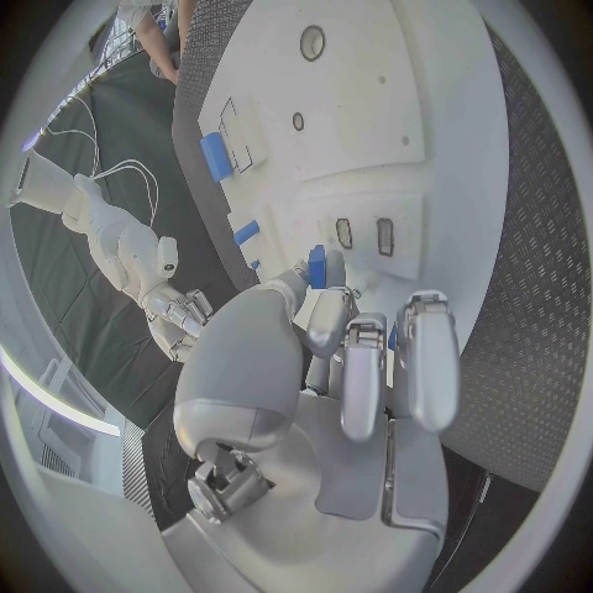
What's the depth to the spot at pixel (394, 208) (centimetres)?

Approx. 9.2 cm.

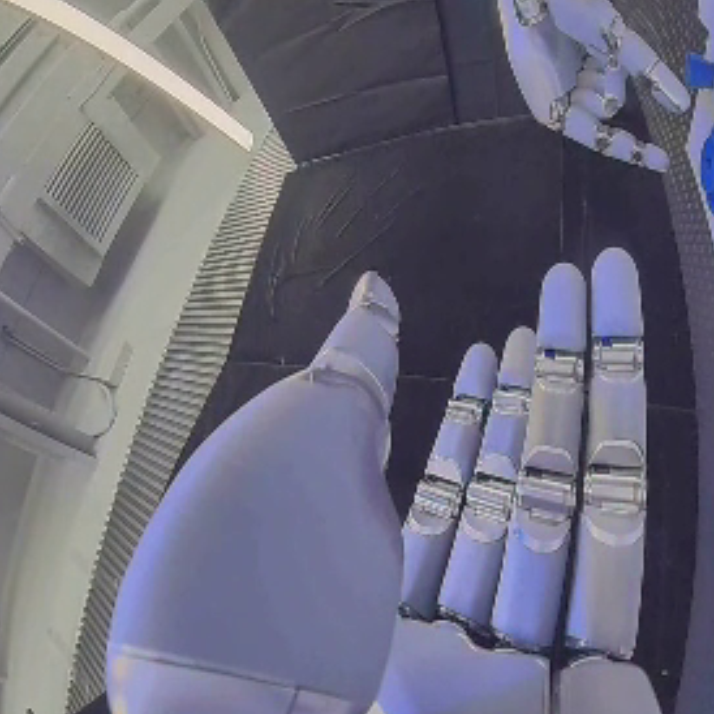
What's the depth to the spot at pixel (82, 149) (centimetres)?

Approx. 151.9 cm.

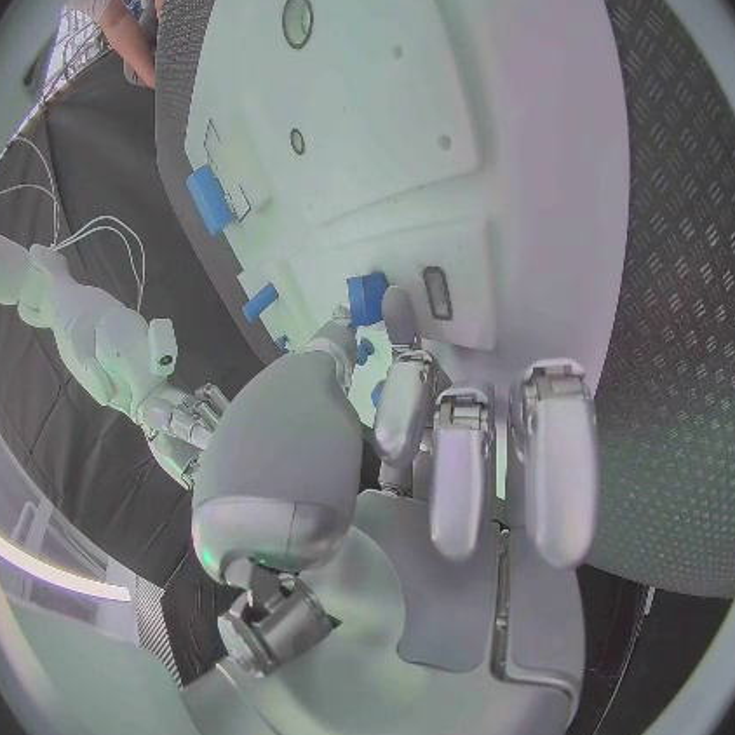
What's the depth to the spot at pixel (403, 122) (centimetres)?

Approx. 6.7 cm.

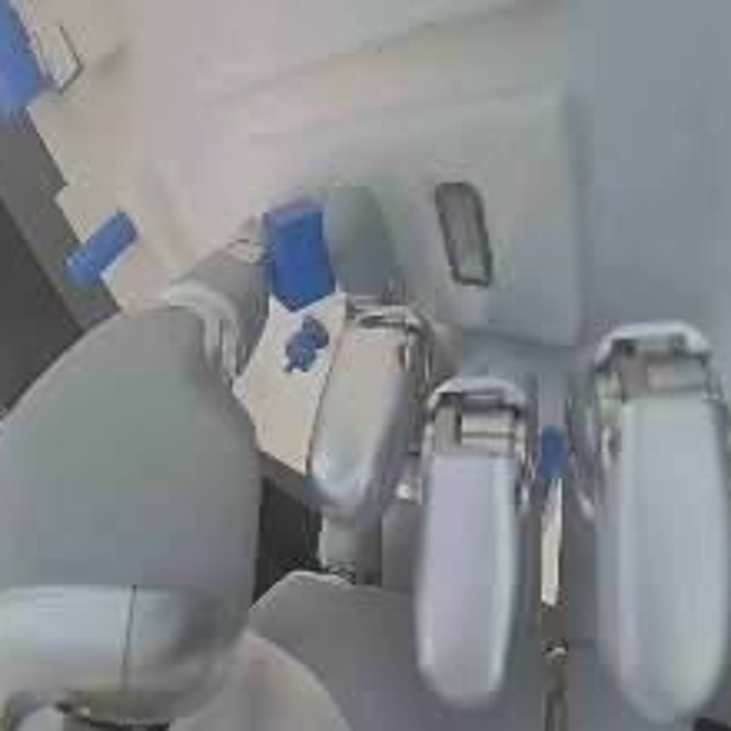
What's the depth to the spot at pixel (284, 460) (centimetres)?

Approx. 34.5 cm.

